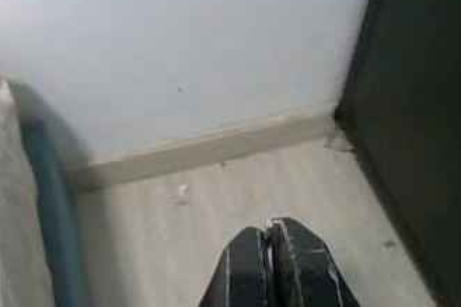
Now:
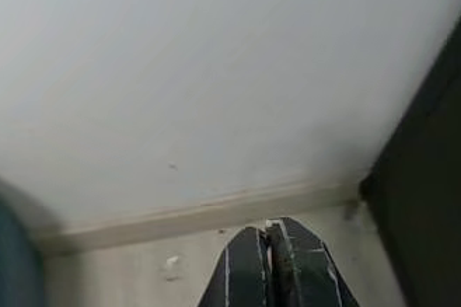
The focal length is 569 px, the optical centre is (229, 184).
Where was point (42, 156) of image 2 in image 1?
[80, 72]
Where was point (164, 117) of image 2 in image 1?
[175, 32]
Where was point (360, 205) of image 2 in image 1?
[336, 133]
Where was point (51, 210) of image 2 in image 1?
[80, 139]
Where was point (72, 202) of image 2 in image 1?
[98, 130]
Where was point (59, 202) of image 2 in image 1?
[88, 129]
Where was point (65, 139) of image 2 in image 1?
[98, 53]
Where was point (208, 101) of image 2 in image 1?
[208, 17]
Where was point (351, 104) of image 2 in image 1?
[319, 25]
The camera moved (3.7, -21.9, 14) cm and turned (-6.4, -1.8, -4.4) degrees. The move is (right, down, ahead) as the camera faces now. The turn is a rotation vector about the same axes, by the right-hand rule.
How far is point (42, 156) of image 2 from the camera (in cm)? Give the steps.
Same point in image 1: (80, 72)
Lens distortion: small
Corrected for the turn = (80, 72) rotated by (6.4, 1.8, 4.4) degrees = (106, -5)
Shift in y = -5 - 156 = -161 px
Pixels from centre = -5 - 184 = -189 px
Depth = (focal length * move down - pixels from centre * move ahead) / shift = (569 * (-21.9) - (-189) * 14) / (-161) = (-12461.1 - (-2646)) / (-161) = -9815.1 / (-161) = 61.0 cm
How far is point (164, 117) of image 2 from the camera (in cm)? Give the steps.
Same point in image 1: (175, 32)
Lens distortion: small
Corrected for the turn = (175, 32) rotated by (6.4, 1.8, 4.4) degrees = (206, -41)
Shift in y = -41 - 117 = -158 px
Pixels from centre = -41 - 184 = -225 px
Depth = (focal length * move down - pixels from centre * move ahead) / shift = (569 * (-21.9) - (-225) * 14) / (-158) = (-12461.1 - (-3150)) / (-158) = -9311.1 / (-158) = 58.9 cm
